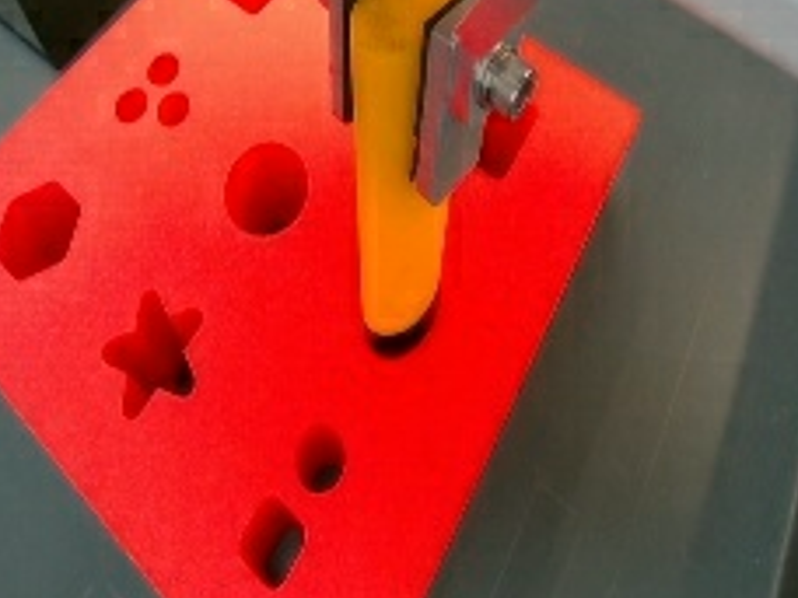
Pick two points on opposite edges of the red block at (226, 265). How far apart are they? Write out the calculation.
Actual size ≈ 22.8 cm
Opposite edges: (8, 136), (498, 427)
Size in the image = √((498 − 8)² + (427 − 136)²) = 570 px
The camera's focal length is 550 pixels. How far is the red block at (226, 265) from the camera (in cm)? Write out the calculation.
Depth = focal length × actual size ÷ size in the image = 550 × 22.8 ÷ 570 = 22.0 cm
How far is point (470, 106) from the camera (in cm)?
11.4
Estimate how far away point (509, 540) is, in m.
0.222
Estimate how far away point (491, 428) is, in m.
0.191
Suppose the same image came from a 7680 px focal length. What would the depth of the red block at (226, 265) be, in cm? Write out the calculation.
Depth = focal length × actual size ÷ size in the image = 7680 × 22.8 ÷ 570 = 307.2 cm
